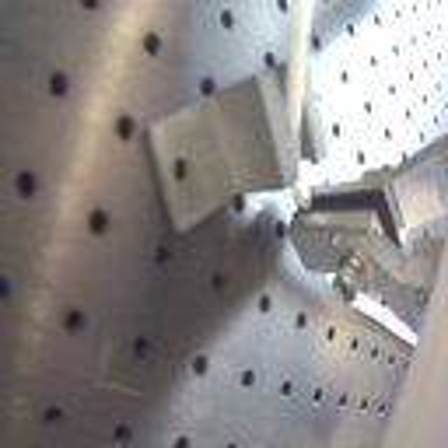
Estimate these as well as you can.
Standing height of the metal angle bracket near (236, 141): 0.029 m
